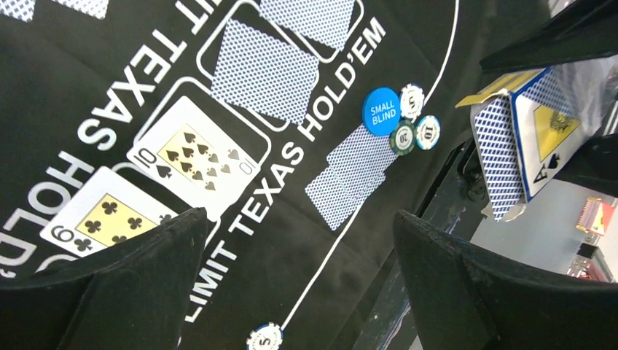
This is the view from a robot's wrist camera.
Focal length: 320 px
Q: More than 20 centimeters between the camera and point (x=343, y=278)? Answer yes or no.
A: yes
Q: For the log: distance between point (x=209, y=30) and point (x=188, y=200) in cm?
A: 13.3 centimeters
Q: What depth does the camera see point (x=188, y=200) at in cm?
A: 25.6 centimeters
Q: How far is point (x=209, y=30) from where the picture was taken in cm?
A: 23.8 centimeters
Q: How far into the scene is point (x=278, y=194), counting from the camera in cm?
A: 29.5 centimeters
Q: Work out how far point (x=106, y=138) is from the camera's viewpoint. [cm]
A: 21.9 centimeters
